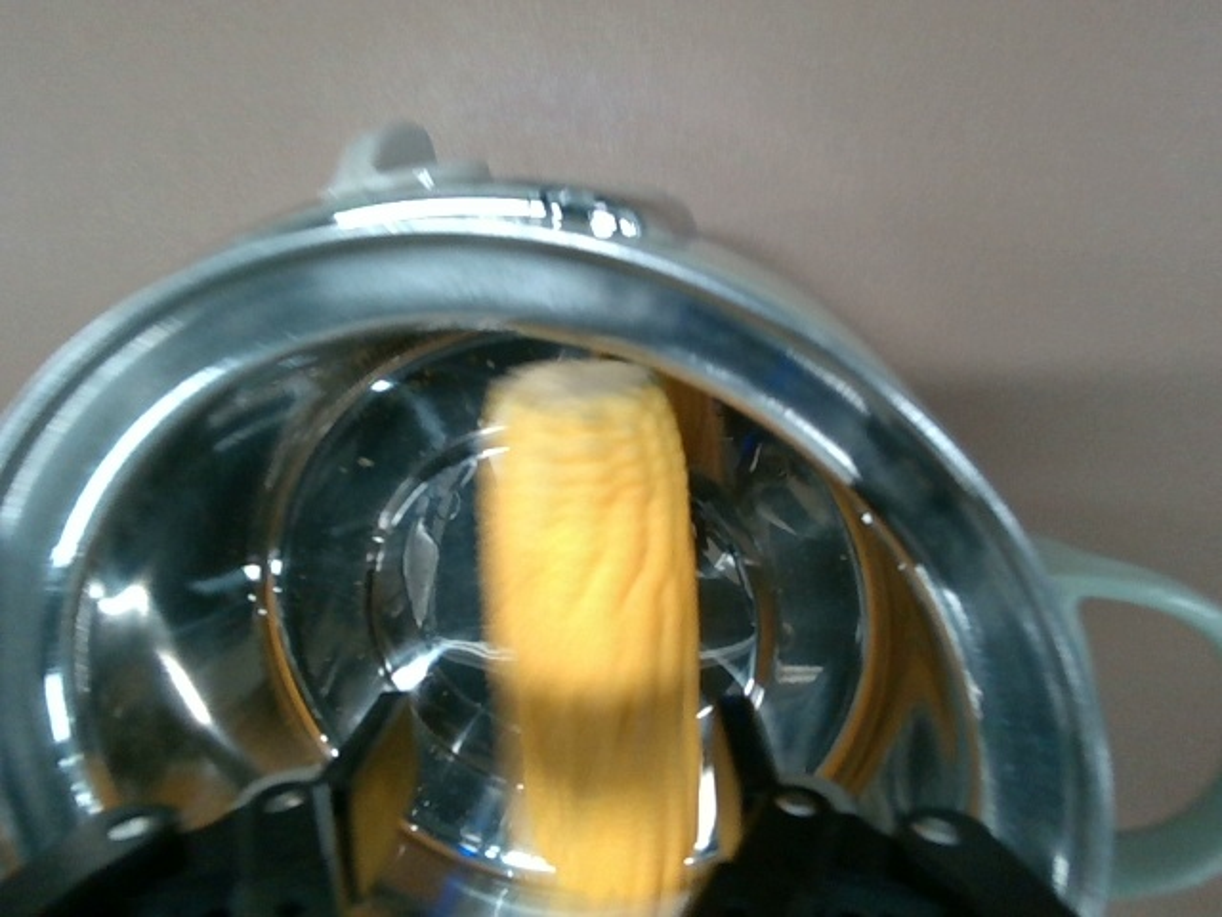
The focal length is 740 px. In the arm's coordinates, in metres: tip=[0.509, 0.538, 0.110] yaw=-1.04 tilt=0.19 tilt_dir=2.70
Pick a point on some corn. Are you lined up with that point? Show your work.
Corn: at (589, 619)
Going straight down, the gripper lands at: (569, 724)
Offset right in the image ≈ 0.005 m
Offset up in the image ≈ 0.026 m
Image right, in the arm's axes = (cos(yaw), sin(yaw)) = (cos(-1.04), sin(-1.04)) = (0.506, -0.862)
Image up, in the arm's axes = (-sin(yaw), cos(yaw)) = (0.862, 0.506)
Move = offset right · image right + offset up · image up = 0.005 · (0.506, -0.862) + 0.026 · (0.862, 0.506) = (0.025, 0.009) m
Target = tip + move = (0.509, 0.538) + (0.025, 0.009) = (0.534, 0.547) m
Distance to move = √(0.025² + 0.009²) = 0.027 m
Lined up (within 0.02 m)? 0.027 ≥ 0.02, so no
